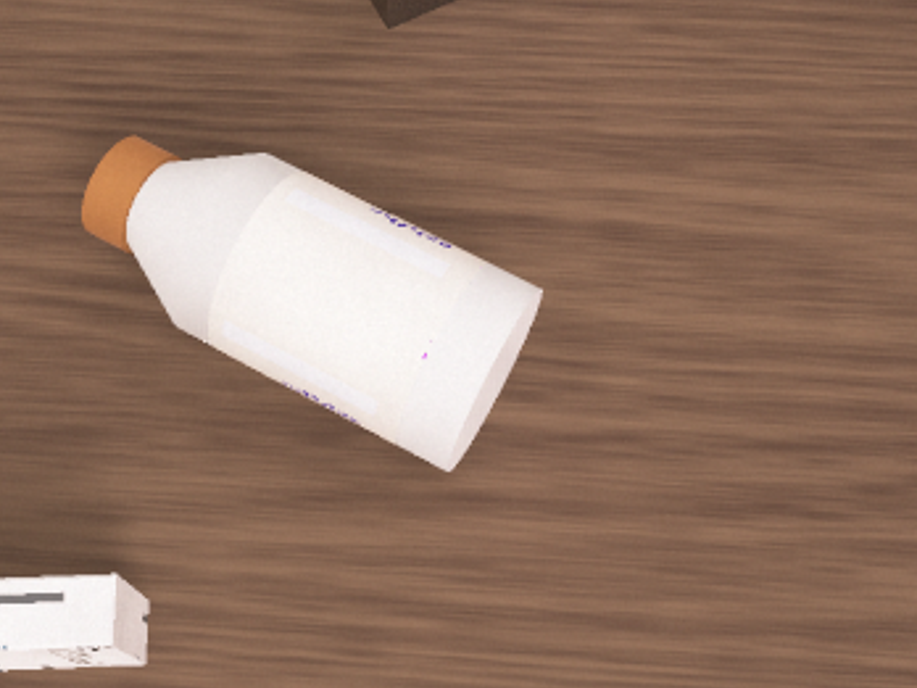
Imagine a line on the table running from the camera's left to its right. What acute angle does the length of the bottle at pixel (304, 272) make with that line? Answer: 28°
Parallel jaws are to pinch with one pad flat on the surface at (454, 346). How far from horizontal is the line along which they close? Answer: 77°
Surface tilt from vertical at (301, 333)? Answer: 45°
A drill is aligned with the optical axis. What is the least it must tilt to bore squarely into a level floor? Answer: 21°
